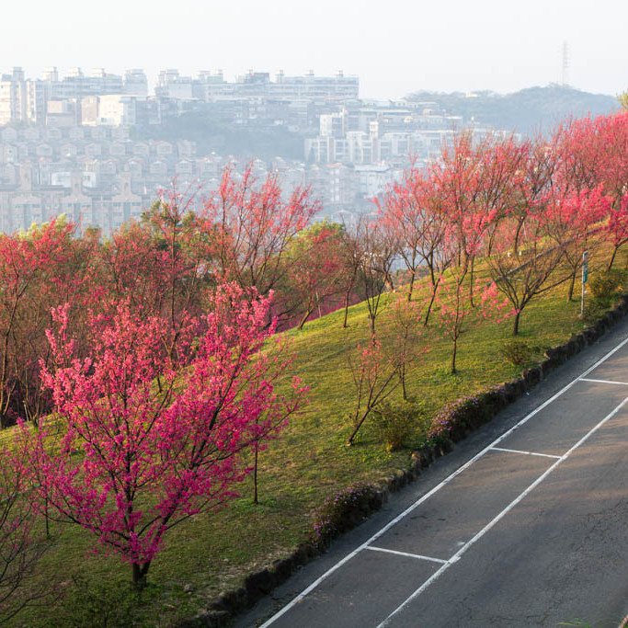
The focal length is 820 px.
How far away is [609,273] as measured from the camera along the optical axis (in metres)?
28.5

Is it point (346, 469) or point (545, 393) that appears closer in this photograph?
point (346, 469)

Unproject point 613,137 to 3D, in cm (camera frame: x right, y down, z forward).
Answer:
(1306, -769, 3581)

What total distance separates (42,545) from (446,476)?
773 cm

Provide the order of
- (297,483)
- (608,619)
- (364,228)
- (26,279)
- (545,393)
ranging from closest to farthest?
(608,619) → (297,483) → (545,393) → (26,279) → (364,228)

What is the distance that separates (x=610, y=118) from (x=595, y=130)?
202cm

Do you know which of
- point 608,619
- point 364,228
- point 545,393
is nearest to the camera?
point 608,619

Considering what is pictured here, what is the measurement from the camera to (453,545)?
13695 mm

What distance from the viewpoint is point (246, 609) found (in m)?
12.1

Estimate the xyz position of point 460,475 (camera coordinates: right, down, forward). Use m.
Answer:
(2.94, 3.25, 16.52)

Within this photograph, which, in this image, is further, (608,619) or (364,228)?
(364,228)

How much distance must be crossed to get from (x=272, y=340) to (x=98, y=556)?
1626 cm

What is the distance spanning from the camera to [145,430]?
38.8 feet

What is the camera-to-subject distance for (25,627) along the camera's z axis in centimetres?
1126

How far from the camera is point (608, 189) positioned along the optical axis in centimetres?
3472

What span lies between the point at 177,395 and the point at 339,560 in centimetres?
378

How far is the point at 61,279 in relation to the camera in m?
26.0

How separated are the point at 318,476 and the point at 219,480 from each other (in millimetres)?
4242

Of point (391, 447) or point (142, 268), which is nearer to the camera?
point (391, 447)

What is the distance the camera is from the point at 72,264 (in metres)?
30.0

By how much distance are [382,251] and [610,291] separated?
8905 millimetres

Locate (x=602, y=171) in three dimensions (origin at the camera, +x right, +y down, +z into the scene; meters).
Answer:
(11.85, -5.85, 33.75)

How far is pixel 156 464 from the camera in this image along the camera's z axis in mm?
11758
